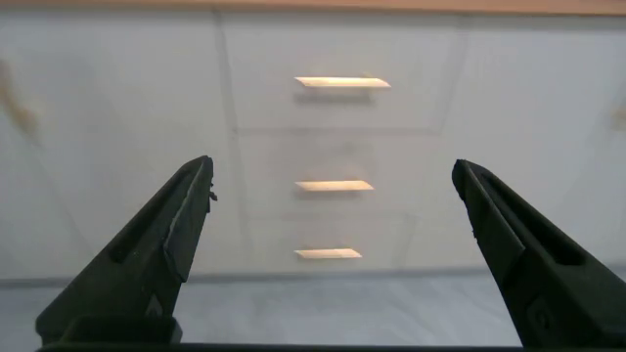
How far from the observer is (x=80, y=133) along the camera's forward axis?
59.8 cm

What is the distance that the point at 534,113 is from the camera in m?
0.64

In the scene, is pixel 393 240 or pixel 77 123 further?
pixel 393 240

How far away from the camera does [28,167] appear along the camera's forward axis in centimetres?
64.1

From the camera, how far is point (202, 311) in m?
0.87

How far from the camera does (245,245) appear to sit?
32.98 inches

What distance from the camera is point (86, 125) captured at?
589 millimetres

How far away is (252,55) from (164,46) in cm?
13.9

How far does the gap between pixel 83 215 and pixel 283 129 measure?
1.703 ft

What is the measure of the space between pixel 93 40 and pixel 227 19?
8.41 inches

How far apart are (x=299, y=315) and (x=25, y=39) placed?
0.81 m

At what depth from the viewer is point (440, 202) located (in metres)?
0.78

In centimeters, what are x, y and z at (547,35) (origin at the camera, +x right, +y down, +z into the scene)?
(39.9, -23.6, 54.0)

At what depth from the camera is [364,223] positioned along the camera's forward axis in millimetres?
808

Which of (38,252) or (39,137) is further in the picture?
(38,252)

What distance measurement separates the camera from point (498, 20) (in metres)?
0.52

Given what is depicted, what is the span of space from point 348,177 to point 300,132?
158 millimetres

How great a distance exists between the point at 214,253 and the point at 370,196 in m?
0.44

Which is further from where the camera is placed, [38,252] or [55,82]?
[38,252]

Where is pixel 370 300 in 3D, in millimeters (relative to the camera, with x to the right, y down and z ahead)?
(163, 353, 895)

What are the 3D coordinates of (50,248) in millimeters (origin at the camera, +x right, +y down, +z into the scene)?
(-661, 188, 805)
